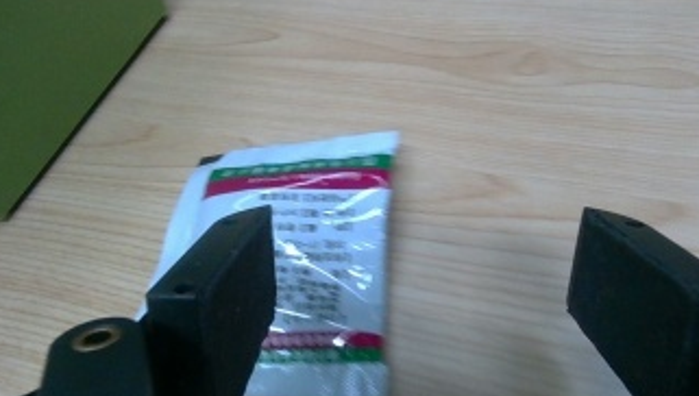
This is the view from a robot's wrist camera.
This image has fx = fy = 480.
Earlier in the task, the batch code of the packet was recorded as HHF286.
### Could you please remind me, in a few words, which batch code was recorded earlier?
Batch code HHF286

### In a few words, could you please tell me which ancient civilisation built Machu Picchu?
The Inca civilisation

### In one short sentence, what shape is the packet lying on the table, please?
The packet is roughly rectangular.

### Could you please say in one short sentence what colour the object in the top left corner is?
It is green.

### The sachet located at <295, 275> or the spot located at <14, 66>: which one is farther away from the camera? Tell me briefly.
The spot located at <14, 66>, I'd say.

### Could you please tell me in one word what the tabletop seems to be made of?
Wood

